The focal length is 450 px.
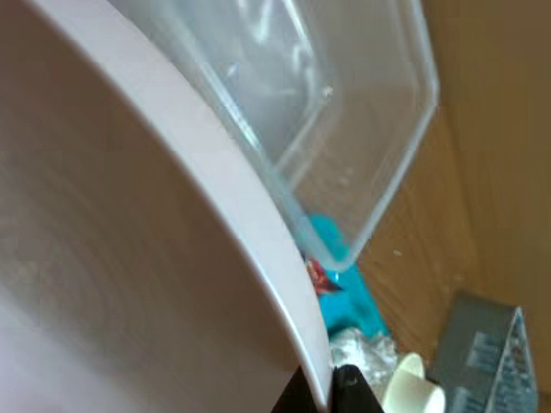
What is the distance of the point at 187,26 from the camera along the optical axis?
0.973ft

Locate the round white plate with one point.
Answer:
[65,250]

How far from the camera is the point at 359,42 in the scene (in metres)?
0.352

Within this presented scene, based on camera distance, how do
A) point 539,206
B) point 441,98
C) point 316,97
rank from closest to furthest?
point 316,97 < point 441,98 < point 539,206

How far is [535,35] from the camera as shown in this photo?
0.483m

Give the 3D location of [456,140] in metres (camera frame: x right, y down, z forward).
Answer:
(0.274, -0.101, 0.655)

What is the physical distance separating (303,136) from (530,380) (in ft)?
2.699

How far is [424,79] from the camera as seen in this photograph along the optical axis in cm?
33.5

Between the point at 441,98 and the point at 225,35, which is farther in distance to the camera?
the point at 441,98

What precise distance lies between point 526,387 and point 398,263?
571 millimetres

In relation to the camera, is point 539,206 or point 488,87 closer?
point 488,87

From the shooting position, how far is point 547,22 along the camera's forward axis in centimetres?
46.6

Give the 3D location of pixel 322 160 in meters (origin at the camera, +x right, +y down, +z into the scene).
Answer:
(0.045, -0.042, 0.418)

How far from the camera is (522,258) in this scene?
2.508ft

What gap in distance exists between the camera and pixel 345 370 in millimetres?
84

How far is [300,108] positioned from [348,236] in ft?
0.470

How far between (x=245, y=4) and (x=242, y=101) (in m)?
0.067

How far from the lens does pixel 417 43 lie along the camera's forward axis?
0.320 meters
